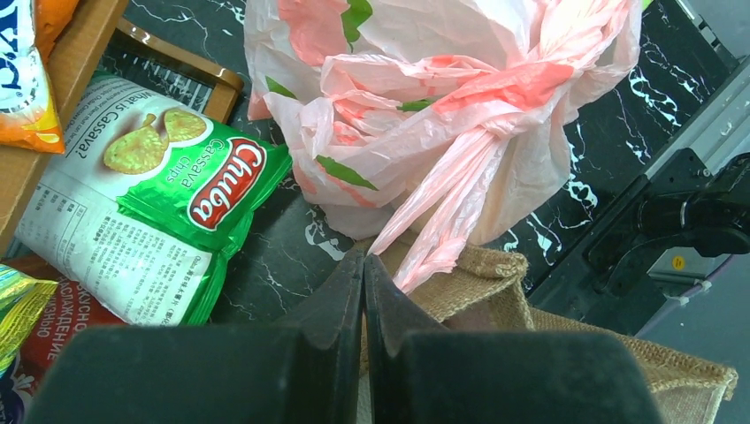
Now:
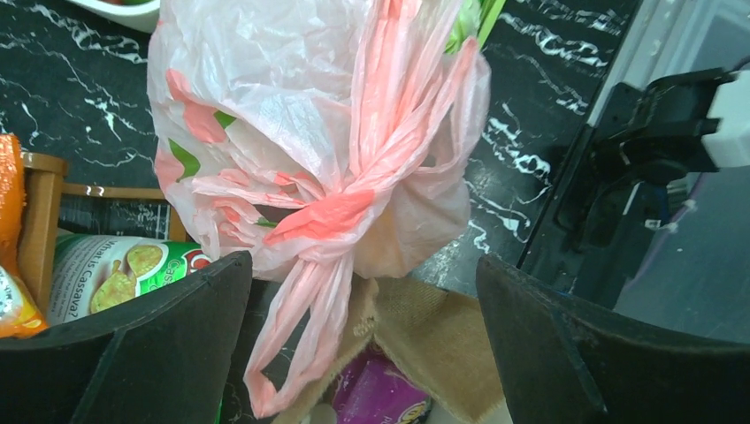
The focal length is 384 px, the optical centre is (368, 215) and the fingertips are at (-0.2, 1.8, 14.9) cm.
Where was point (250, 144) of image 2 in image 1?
[406, 24]
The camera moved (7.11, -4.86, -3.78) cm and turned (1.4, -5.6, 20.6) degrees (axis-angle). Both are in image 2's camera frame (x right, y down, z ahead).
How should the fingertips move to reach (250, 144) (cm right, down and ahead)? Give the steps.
Same point in image 1: (406, 24)
Lens distortion: small
Without the rotation = (406, 24) rotated by (-1.4, 5.6, -20.6) degrees = (375, 27)
Parallax in x = 375 - 250 = 125 px
Pixels from centre = 375 - 368 = 7 px
Depth = (focal length × move right - pixels from centre × move ahead) / parallax = (384 × 7.11 - 7 × (-3.78)) / 125 = (2730.24 - (-26.46)) / 125 = 2756.7 / 125 = 22.1 cm
Right of the camera = (x - centre x) × depth / focal length = (250 - 368) × 22.1 / 384 = -6.8 cm
Down from the camera = (y - centre y) × depth / focal length = (144 - 215) × 22.1 / 384 = -4.1 cm
Offset = (right, down, depth) - fingertips = (-6.8, -4.1, 22.1) - (-0.2, 1.8, 14.9) = (-6.6, -5.9, 7.2) cm
Between the fingers? no
